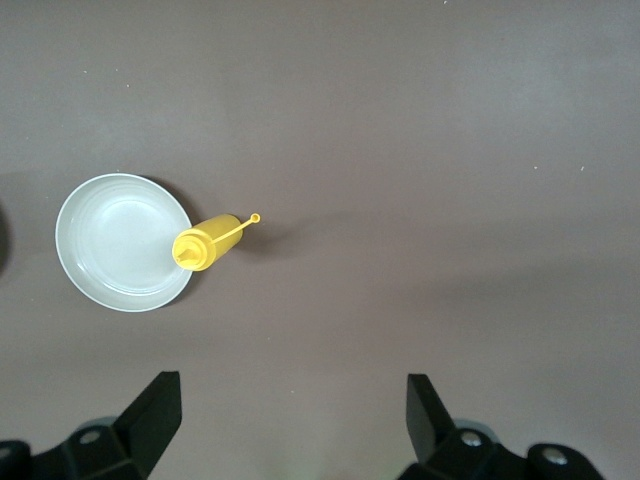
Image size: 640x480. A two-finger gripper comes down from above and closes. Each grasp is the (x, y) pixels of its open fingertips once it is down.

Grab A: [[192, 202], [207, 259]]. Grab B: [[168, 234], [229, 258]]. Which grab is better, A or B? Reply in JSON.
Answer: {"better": "B", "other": "finger_hits_object"}

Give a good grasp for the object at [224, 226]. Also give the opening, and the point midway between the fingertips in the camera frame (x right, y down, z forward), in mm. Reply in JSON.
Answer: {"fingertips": [[196, 215], [209, 276]], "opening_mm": 70, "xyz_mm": [-133, 6, 430]}

